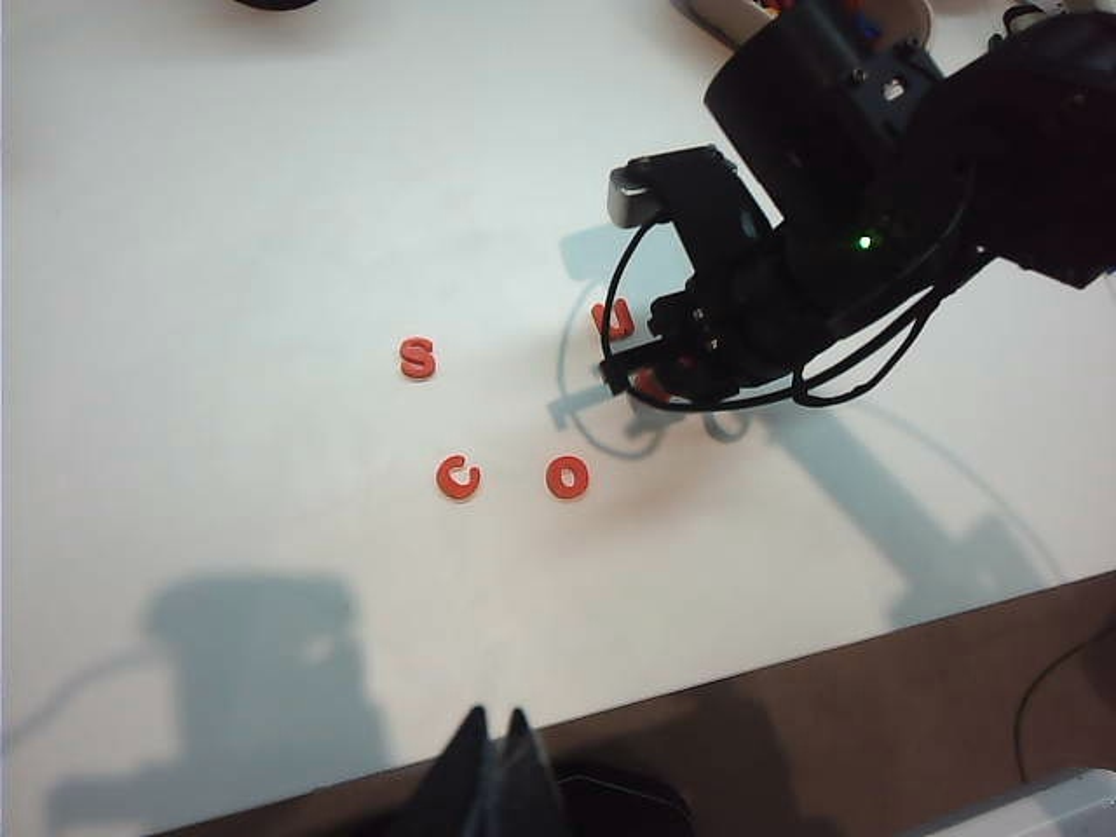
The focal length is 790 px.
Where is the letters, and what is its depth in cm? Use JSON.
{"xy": [457, 476], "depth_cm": 44.3}
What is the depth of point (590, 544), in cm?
44.7
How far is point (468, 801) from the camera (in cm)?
8.1
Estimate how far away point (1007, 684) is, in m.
1.266
